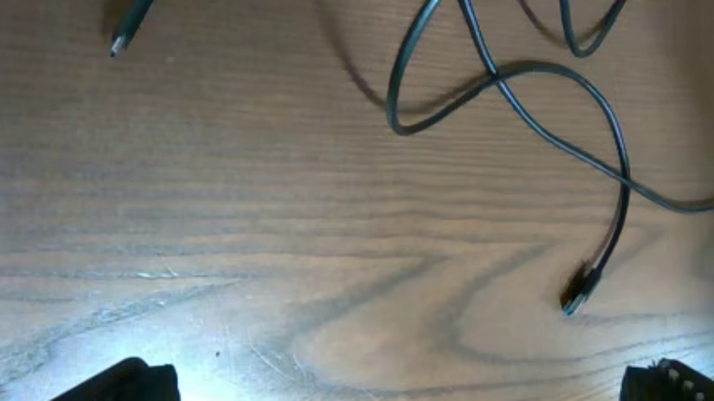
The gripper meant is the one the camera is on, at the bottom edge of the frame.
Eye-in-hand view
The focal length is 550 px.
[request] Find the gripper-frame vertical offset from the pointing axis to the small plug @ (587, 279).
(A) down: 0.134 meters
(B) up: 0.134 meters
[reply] A
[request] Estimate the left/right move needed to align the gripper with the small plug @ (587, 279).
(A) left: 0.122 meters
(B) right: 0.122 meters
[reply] B
